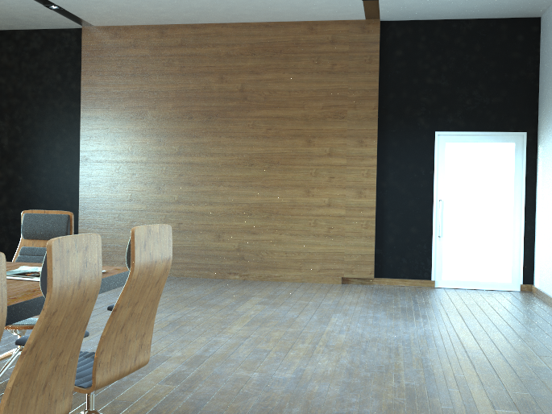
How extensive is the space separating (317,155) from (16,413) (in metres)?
8.02

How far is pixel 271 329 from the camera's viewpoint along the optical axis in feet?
21.8

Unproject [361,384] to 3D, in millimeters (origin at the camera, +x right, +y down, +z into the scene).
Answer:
(574, 1197, 4841)

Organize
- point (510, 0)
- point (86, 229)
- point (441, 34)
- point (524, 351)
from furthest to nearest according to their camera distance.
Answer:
point (86, 229) > point (441, 34) > point (510, 0) > point (524, 351)

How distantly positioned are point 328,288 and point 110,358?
6553 mm

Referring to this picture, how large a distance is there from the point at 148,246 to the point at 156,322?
12.4 feet

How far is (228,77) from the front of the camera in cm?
1031

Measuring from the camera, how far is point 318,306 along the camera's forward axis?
8088mm

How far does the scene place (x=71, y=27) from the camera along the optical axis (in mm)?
10753

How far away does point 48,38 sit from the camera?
10.8 m

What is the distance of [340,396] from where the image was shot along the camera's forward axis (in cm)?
454

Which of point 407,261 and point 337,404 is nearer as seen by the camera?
point 337,404

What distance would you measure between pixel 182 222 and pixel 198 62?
2357 mm

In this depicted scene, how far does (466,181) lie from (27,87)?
264 inches

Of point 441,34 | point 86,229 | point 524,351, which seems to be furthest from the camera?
point 86,229

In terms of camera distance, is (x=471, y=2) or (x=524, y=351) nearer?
(x=524, y=351)

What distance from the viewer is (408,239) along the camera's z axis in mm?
10041

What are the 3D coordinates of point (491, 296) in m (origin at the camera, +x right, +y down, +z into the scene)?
(2.77, 1.15, 9.30)

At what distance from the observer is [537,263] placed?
9.55 metres

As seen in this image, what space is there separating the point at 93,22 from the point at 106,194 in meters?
2.54

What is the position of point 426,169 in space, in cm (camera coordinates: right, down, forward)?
(209, -52, 998)

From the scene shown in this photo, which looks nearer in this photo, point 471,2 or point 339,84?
point 471,2

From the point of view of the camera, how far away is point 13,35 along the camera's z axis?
1094 cm
